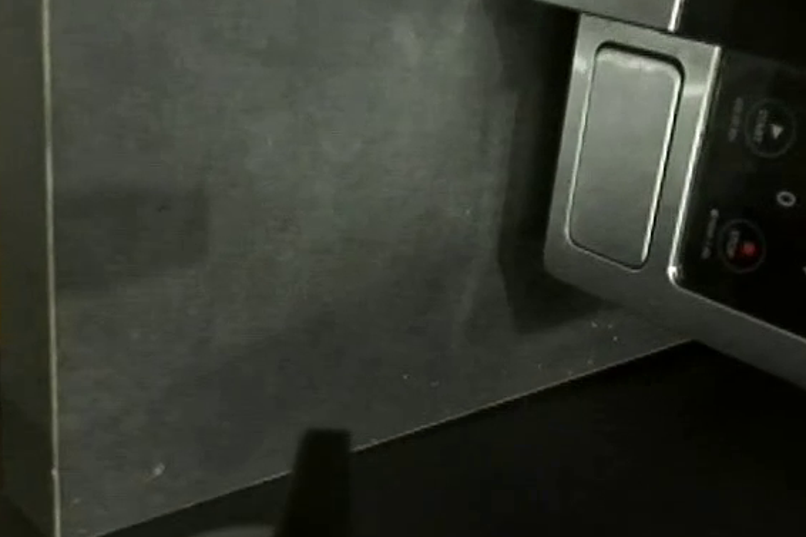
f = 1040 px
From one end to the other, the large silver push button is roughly 0.065 metres.
